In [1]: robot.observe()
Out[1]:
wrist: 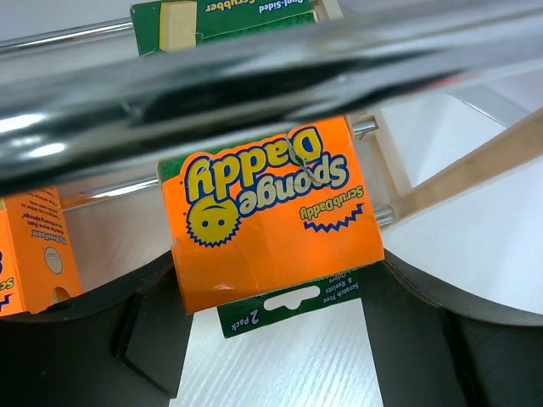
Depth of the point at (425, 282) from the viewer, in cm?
approximately 9.2 cm
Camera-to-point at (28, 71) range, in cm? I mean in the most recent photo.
approximately 22.0 cm
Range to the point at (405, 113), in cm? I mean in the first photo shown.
approximately 24.3 cm
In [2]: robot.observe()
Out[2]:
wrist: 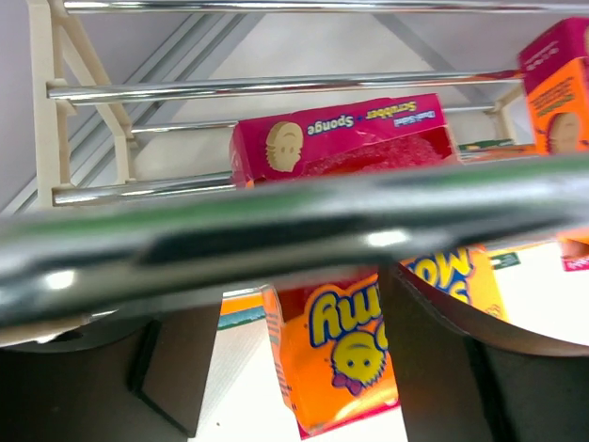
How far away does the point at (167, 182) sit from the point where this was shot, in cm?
approximately 19.7 cm
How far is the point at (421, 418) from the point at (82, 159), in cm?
approximately 38.6 cm
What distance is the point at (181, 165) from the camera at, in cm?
approximately 37.3 cm
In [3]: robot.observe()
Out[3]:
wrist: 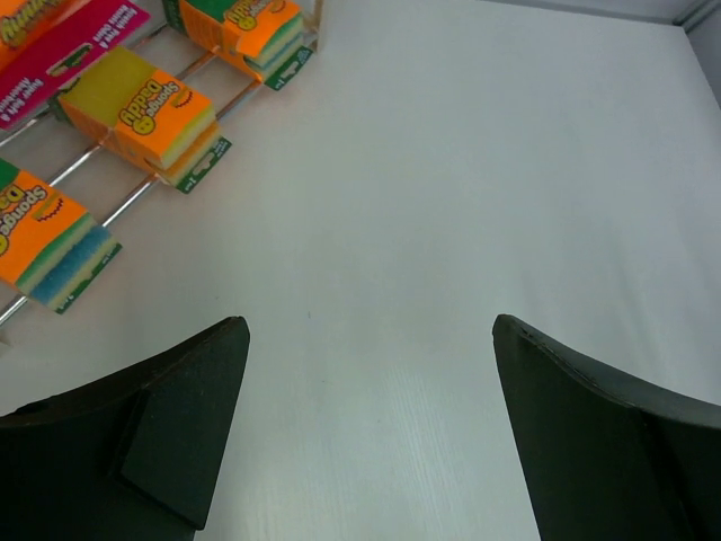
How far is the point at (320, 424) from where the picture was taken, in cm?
approximately 39.3 cm
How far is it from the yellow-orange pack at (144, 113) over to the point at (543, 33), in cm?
approximately 58.7 cm
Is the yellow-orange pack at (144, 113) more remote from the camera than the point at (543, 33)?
no
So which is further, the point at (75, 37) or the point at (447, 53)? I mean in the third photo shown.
the point at (447, 53)
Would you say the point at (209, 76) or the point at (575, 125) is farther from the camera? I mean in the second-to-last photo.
the point at (209, 76)
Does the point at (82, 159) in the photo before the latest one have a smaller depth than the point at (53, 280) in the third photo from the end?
no
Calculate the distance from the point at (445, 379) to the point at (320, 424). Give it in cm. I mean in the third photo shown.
approximately 13.3 cm
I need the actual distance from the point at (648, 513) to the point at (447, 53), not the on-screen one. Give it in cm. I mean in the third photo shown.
approximately 61.3 cm
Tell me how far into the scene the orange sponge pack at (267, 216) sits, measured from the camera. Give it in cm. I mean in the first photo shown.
approximately 9.6 cm
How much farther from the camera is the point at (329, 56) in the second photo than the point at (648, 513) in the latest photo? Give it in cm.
36.1 cm
